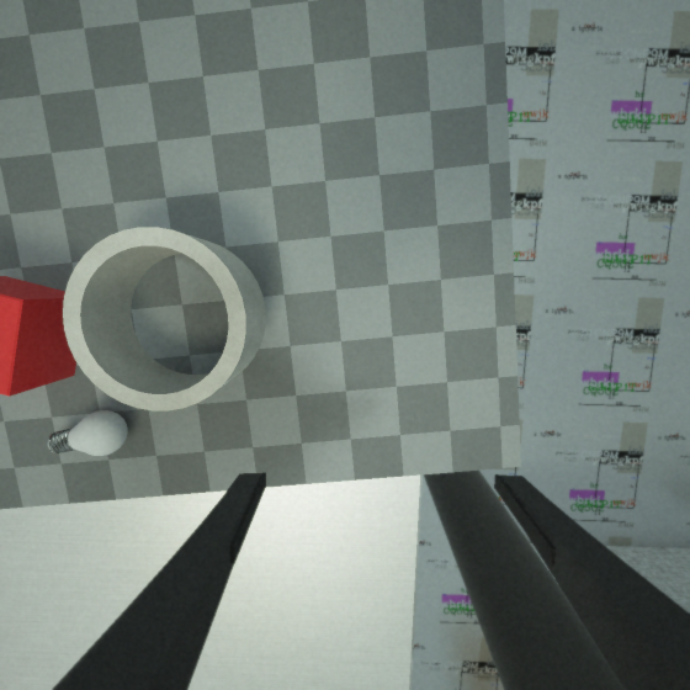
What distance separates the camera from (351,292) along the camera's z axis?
25.1cm

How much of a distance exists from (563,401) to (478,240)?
113.5 centimetres

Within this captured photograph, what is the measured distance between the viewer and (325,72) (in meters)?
0.233

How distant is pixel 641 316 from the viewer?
1163 millimetres

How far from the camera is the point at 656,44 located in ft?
3.488

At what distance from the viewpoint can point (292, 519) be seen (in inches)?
10.77

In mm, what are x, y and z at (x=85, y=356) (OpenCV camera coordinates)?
(-134, 6, 211)

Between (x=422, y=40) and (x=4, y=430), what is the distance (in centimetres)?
35.4

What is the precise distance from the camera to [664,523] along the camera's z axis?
1251 millimetres

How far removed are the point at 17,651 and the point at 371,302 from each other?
353 millimetres

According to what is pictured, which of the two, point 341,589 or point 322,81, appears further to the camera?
point 341,589

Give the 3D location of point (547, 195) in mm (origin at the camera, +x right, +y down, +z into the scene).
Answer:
(558, -412, 1121)

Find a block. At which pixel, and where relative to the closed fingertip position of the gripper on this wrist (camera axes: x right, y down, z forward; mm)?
(32, 336), offset (-177, -46, 90)

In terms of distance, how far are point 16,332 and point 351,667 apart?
0.991ft

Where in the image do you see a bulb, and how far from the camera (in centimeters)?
[91,435], 23.9 centimeters

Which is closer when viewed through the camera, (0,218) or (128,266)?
(128,266)

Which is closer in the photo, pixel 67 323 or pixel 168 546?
pixel 67 323

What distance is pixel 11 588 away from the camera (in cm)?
28.5

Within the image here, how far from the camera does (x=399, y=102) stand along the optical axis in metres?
0.235
